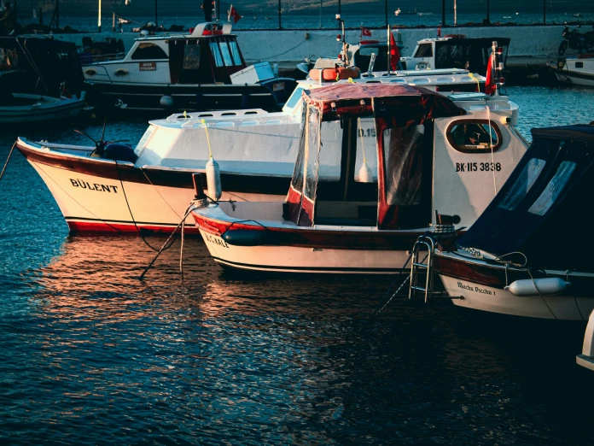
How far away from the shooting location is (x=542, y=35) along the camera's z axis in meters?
53.3

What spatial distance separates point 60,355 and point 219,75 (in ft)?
72.9

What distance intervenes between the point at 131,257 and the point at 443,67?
21.8 metres

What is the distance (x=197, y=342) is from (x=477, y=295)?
379 centimetres

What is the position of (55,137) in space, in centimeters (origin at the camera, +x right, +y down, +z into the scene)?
(-868, -308, 3119)

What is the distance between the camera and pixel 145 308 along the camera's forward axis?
13.0 metres

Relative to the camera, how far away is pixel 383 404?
9801mm

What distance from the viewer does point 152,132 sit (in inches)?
683

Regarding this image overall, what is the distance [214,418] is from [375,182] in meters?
6.48

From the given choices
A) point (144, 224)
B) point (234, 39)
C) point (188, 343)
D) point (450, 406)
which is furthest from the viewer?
point (234, 39)

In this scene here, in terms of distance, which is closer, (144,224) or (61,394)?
(61,394)

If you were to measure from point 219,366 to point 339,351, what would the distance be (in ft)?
5.17

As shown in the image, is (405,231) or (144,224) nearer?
(405,231)

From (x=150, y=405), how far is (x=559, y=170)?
599cm

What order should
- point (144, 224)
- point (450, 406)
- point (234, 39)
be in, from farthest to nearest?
point (234, 39), point (144, 224), point (450, 406)

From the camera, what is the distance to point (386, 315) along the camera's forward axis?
493 inches

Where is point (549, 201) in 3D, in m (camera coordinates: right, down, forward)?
(3.26, -0.28, 11.21)

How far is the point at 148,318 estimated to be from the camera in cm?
1256

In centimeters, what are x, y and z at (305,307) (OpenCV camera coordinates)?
(13, 125, 1291)

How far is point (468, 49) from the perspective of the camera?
34.3 metres

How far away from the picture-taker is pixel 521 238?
36.7ft

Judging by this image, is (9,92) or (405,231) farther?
(9,92)

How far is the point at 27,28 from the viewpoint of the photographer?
50742 mm
